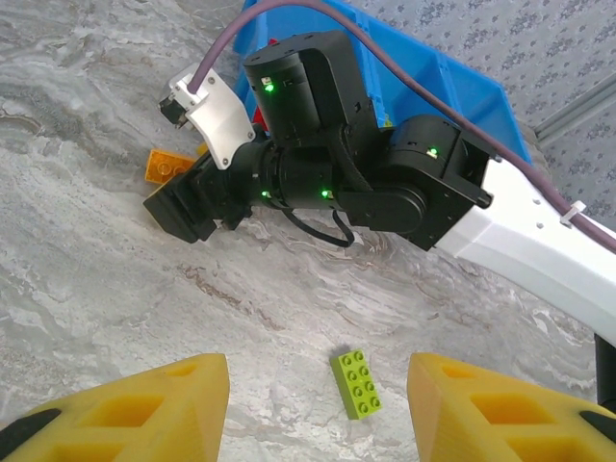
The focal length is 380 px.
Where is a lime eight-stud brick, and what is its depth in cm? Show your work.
Location: (351, 372)
Endpoints: (345, 354), (366, 416)
Size in pixels = sqrt((366 - 345)**2 + (416 - 354)**2) = 65 px
Physical size ~ 6.3 cm
Depth = focal length * physical size / size in pixels = 380 * 6.3 / 65 = 36.8 cm
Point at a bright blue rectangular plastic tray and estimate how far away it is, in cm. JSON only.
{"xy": [467, 90], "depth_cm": 65.5}
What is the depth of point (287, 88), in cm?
23.3
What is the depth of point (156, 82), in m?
0.452
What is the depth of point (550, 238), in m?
0.229
